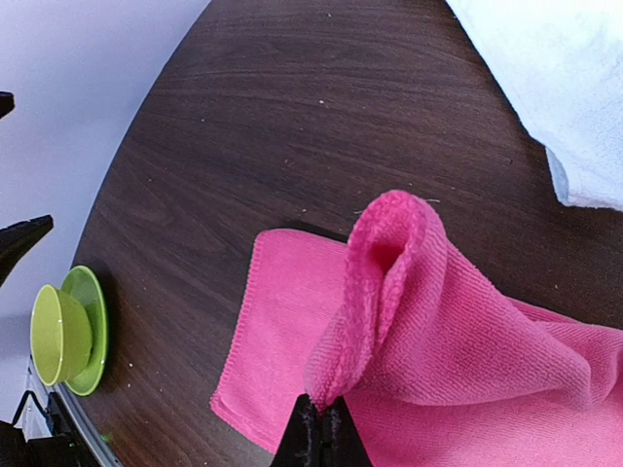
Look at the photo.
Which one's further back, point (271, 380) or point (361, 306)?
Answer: point (271, 380)
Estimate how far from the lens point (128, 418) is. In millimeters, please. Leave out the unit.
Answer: 256
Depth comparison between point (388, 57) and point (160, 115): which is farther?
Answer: point (160, 115)
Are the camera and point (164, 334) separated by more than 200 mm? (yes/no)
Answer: Yes
